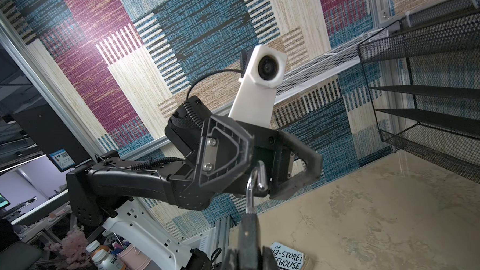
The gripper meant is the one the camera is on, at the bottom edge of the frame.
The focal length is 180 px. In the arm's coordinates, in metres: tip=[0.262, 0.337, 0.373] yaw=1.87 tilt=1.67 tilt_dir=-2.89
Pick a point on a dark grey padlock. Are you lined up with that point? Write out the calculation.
Dark grey padlock: pixel (248, 236)
Spot straight below the gripper: (246, 261)
Error right in the image ≈ 0.006 m
Error up in the image ≈ 0.002 m
Image right, in the arm's axes = (cos(yaw), sin(yaw)) = (cos(1.87), sin(1.87)) = (-0.295, 0.956)
Image up, in the arm's axes = (-sin(yaw), cos(yaw)) = (-0.956, -0.295)
Move = error right * image right + error up * image up = 0.006 * (-0.295, 0.956) + 0.002 * (-0.956, -0.295) = (-0.004, 0.005) m
Goal = tip + move = (0.262, 0.337) + (-0.004, 0.005) = (0.258, 0.342) m
Distance to move = sqrt((-0.004)^2 + 0.005^2) = 0.006 m
Lined up (within 0.02 m)? 0.006 < 0.02, so yes
